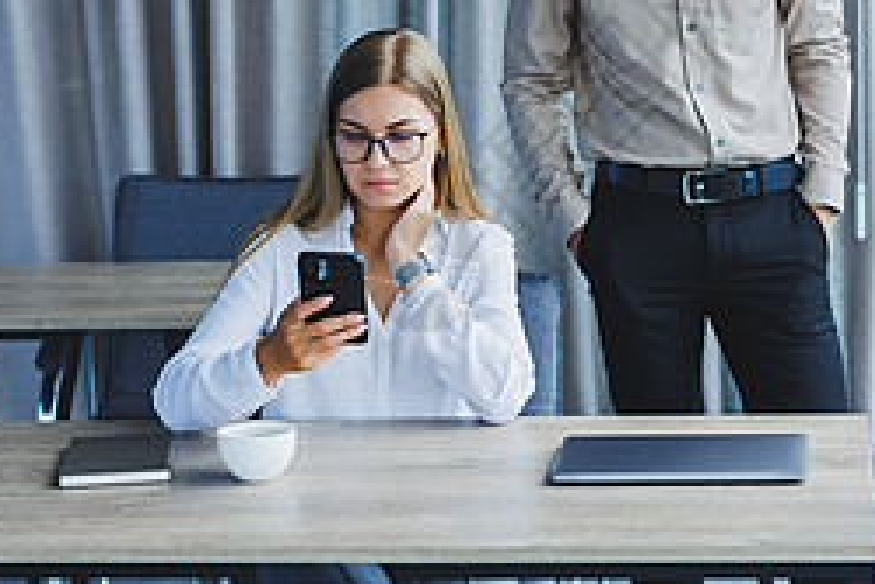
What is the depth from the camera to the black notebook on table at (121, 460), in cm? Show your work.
Opposite edges: (57, 464), (170, 457)
Real size across the line of sight ≈ 14.4 cm
Apparent size = √((170 − 57)² + (464 − 457)²) = 113 px
Focal length ≈ 1660 px
Distance = focal length × real size / apparent size = 1660 × 14.4 / 113 = 211.5 cm
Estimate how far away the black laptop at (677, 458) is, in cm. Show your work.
Opposite edges: (552, 458), (808, 458)
Real size across the line of sight ≈ 31.4 cm
Apparent size = 808 − 552 = 256 px
Distance = focal length × real size / apparent size = 1660 × 31.4 / 256 = 203.6 cm
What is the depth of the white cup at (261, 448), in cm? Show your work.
Opposite edges: (215, 445), (297, 445)
Real size across the line of sight ≈ 9.9 cm
Apparent size = 297 − 215 = 82 px
Distance = focal length × real size / apparent size = 1660 × 9.9 / 82 = 200.4 cm
